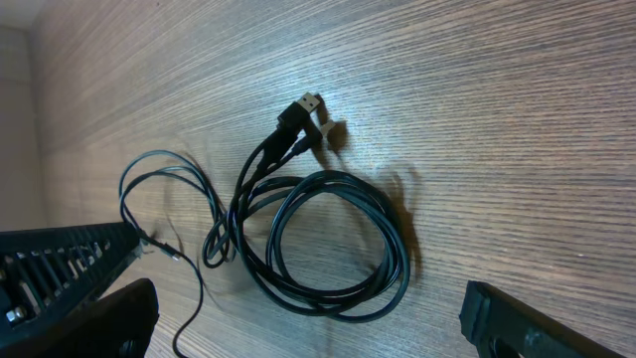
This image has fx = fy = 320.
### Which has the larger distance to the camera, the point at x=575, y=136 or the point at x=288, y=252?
The point at x=288, y=252

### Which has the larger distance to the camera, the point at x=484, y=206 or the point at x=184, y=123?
The point at x=184, y=123

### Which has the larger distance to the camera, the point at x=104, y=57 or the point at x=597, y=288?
The point at x=104, y=57

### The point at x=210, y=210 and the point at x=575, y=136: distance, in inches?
11.0 in

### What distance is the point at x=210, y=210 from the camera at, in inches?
12.3 in

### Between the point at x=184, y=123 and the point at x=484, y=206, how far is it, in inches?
11.4 in

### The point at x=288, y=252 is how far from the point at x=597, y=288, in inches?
7.3 in

